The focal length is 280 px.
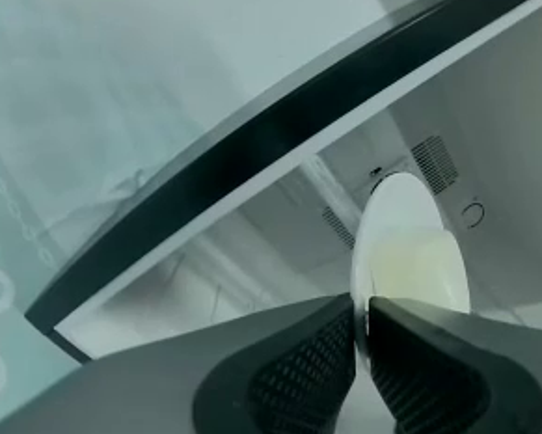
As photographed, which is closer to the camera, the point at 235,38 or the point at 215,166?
the point at 215,166

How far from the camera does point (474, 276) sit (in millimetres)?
361

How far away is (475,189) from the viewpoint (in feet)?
1.141

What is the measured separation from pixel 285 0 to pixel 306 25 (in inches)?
3.09

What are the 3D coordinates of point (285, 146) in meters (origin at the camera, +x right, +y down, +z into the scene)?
(0.006, -0.031, 0.122)

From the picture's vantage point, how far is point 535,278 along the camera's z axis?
279mm

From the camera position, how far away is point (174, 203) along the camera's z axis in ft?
0.456

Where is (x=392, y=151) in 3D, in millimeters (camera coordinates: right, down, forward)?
(152, -81, 328)

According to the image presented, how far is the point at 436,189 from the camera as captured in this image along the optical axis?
0.353m

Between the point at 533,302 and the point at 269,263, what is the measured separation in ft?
1.198

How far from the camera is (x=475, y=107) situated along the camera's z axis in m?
0.240

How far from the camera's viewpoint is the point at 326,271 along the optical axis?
1.382 ft

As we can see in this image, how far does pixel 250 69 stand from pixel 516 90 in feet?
2.003

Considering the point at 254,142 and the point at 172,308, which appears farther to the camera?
the point at 172,308

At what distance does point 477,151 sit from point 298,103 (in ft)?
1.088

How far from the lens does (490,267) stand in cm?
34.7

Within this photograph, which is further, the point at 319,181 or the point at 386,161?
the point at 386,161
